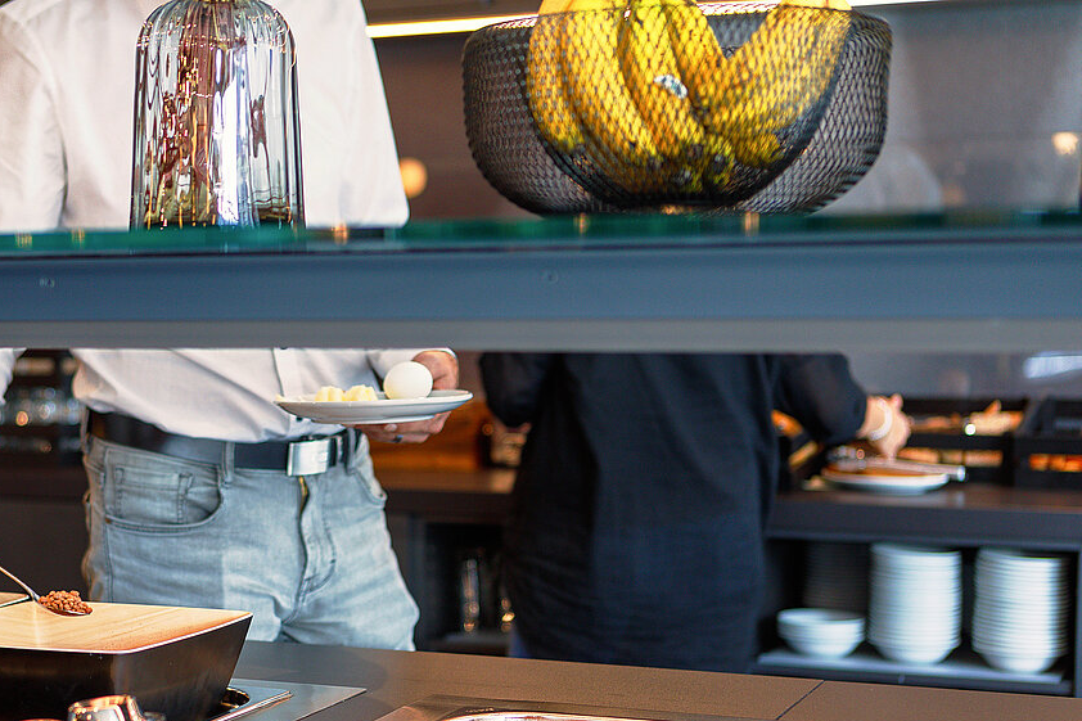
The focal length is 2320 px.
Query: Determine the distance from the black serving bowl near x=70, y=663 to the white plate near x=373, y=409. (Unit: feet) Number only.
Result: 1.4
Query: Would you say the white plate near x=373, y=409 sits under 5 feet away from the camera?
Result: No
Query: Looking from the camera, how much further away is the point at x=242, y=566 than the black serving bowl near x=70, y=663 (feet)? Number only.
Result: 2.6
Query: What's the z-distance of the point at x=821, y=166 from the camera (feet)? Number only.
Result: 5.6
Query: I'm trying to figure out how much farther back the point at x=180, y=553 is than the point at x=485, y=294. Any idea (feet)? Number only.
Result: 4.0
